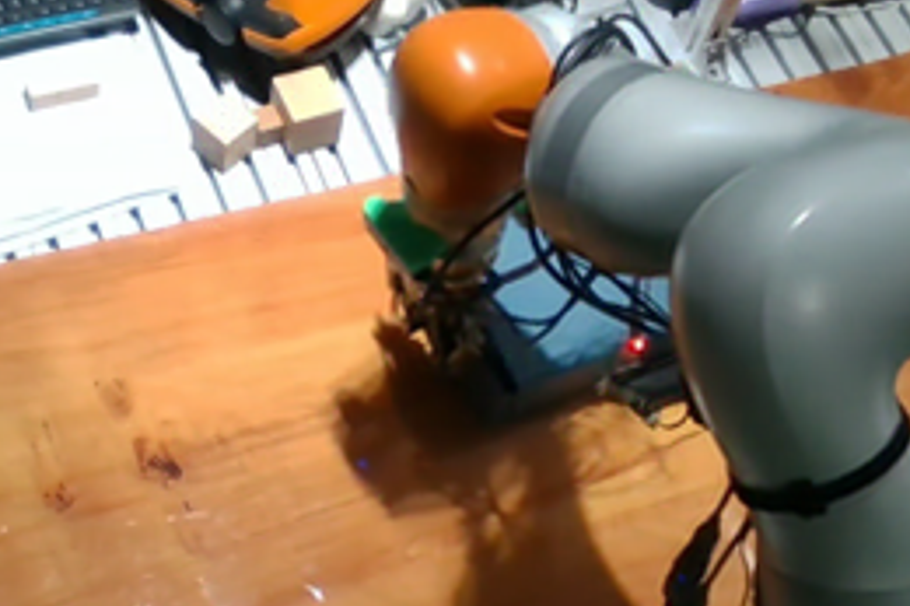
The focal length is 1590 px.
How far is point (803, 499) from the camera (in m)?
0.893
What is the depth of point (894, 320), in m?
0.842
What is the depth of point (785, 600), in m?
0.949
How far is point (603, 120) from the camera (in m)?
1.003
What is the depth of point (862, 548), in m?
0.896
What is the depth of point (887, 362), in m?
0.855
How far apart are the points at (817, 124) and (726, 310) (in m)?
0.178
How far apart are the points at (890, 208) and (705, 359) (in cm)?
12.2
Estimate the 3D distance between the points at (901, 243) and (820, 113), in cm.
15.7
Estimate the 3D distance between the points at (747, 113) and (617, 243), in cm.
10.9
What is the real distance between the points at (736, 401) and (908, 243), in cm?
11.9
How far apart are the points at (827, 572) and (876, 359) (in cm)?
13.4
